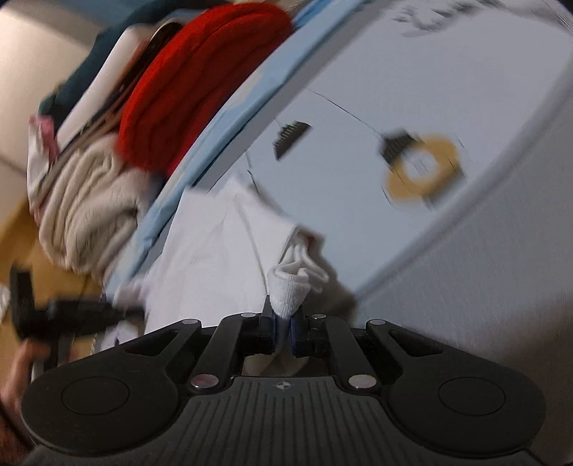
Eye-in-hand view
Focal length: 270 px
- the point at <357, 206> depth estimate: 19 centimetres
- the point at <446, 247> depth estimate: 13 centimetres
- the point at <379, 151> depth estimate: 19 centimetres
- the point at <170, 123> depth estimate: 60 centimetres
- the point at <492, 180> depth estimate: 12 centimetres
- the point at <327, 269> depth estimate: 19 centimetres
